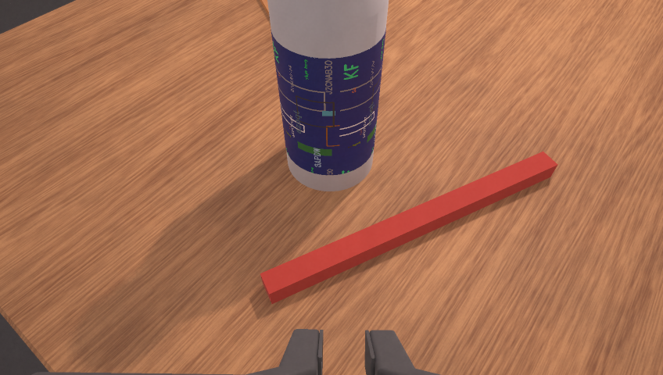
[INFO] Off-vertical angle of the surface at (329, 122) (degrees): 0
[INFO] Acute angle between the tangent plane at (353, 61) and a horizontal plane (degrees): 90
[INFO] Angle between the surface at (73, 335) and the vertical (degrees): 90
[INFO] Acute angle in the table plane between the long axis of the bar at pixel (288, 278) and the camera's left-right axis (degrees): 27
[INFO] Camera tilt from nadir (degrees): 39
